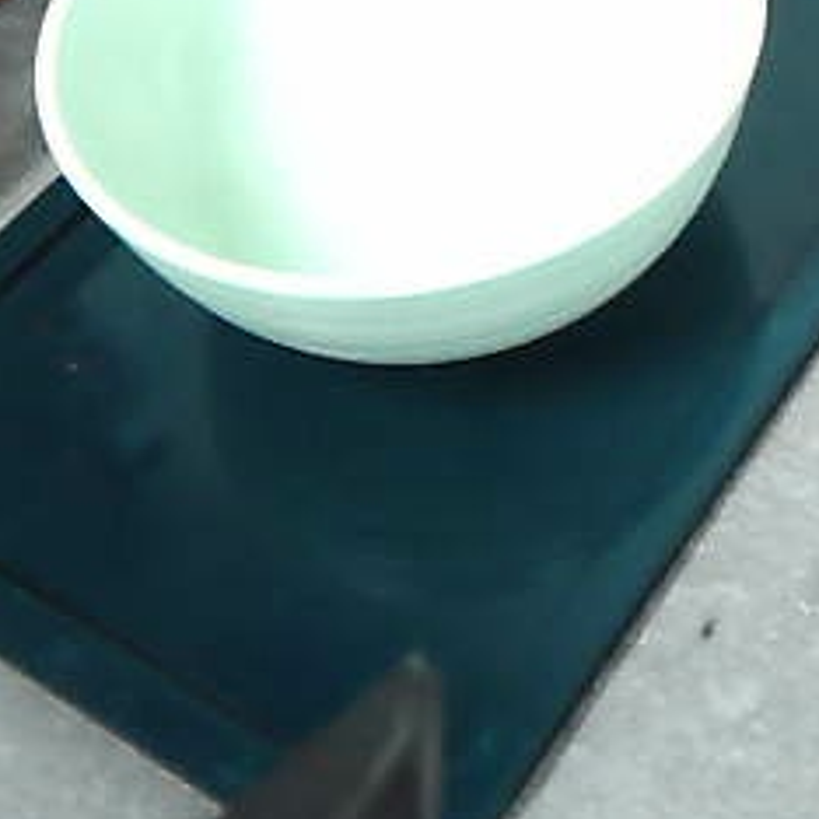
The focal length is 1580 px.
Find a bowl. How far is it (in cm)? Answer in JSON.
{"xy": [393, 71], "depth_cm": 34.1}
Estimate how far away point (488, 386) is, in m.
0.31
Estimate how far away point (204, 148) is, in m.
0.32
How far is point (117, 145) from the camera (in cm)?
28.8
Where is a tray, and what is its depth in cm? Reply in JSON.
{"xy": [201, 526], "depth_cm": 30.0}
